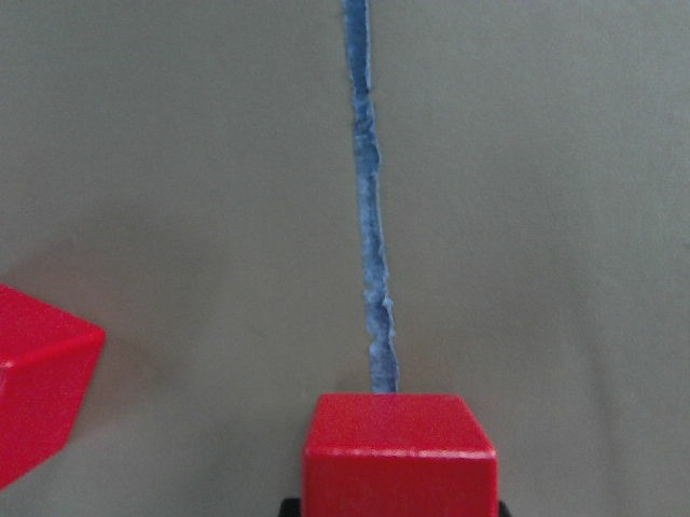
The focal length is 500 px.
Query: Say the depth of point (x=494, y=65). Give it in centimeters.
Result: 17.1
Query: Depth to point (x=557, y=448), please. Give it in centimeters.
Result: 17.4
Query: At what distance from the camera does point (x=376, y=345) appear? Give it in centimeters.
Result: 17.7
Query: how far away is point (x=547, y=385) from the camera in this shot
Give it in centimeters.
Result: 17.4
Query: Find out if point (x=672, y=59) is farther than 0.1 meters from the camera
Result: Yes.
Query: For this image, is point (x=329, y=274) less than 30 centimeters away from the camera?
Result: Yes.
